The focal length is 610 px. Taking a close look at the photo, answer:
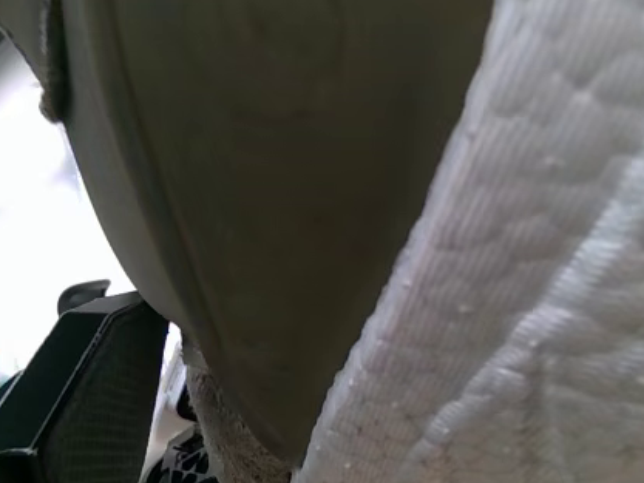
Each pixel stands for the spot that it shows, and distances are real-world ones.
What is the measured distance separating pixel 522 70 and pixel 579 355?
0.027 metres

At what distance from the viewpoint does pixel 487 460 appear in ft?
0.206

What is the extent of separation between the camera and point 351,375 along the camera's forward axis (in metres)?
0.061

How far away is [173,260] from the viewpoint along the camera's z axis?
0.063 m

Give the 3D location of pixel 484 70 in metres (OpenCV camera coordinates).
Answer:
(0.014, -0.015, 0.052)

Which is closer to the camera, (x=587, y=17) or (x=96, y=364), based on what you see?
(x=587, y=17)

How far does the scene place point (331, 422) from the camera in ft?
0.206

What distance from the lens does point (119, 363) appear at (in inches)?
2.97

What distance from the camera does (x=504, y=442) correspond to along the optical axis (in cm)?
6.1

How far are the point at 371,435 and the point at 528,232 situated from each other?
2.7 cm

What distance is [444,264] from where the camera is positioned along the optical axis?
0.184ft

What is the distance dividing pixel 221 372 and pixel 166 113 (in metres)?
0.029

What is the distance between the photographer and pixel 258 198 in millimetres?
61

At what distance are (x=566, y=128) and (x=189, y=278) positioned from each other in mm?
40

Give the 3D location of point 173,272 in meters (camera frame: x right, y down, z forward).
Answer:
(-0.016, 0.003, 0.064)

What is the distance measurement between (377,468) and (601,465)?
0.024 meters

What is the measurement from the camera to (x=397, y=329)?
5.8 cm

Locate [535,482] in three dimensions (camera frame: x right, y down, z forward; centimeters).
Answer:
(2.4, 2.7, 6.5)

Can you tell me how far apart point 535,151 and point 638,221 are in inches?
0.43
